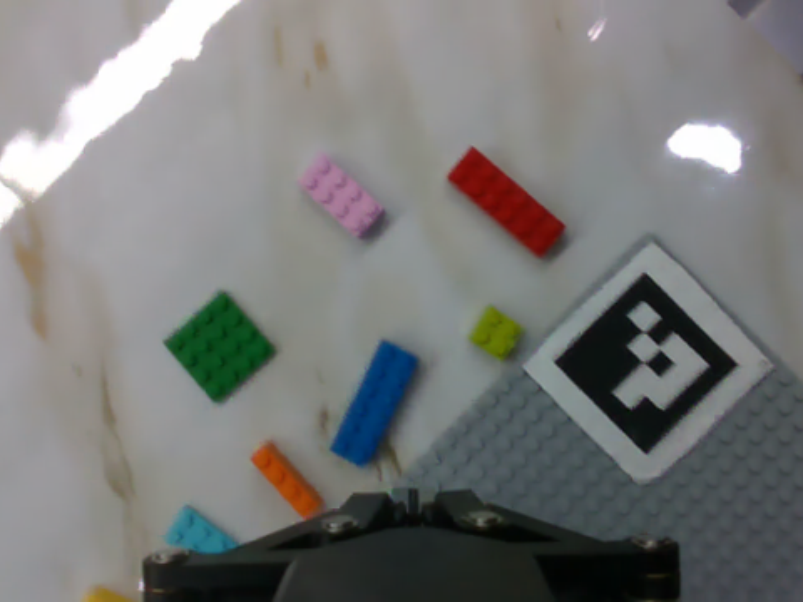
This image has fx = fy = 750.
In the image, does the grey baseplate appear up or down from the small blue brick at (392, 368)? down
If the small blue brick at (392, 368) stays put, which way does the grey baseplate go to reach it, right or left? left
Do you think the small blue brick at (392, 368) is too wide for the gripper fingers if they open to 39 millimetres? Yes or no? no
